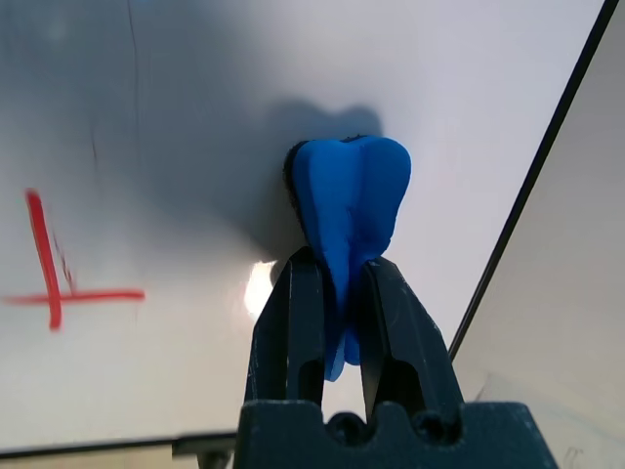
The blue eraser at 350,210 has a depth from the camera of 112 millimetres.
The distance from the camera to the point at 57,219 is 112 millimetres.
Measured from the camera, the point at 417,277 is 160 millimetres away.
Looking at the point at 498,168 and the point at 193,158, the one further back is the point at 498,168.
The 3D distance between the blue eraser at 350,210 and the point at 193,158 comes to 50 millimetres.
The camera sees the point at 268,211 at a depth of 130 millimetres.
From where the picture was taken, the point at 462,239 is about 159 millimetres away.
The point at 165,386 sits 147 millimetres from the camera.
